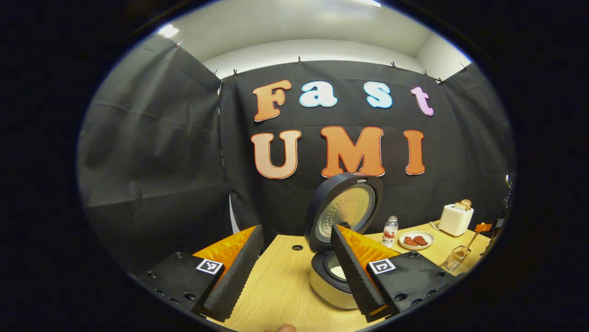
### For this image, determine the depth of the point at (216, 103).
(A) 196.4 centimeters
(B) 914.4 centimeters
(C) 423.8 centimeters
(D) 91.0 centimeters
(D) 91.0 centimeters

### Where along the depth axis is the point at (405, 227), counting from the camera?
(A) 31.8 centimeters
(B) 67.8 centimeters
(B) 67.8 centimeters

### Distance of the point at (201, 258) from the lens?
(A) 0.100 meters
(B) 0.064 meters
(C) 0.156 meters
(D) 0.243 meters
(B) 0.064 meters

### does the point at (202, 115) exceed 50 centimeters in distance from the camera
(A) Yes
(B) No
(A) Yes

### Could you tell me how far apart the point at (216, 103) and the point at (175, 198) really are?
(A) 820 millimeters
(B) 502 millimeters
(A) 820 millimeters

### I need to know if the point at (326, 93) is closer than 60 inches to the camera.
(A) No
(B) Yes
(B) Yes

